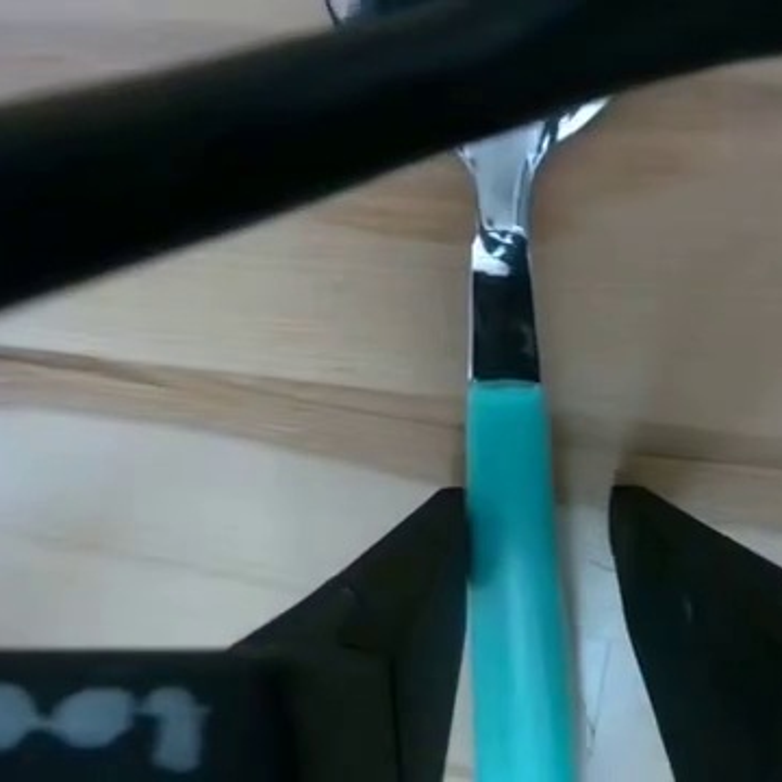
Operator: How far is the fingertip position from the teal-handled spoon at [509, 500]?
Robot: 0.3 in
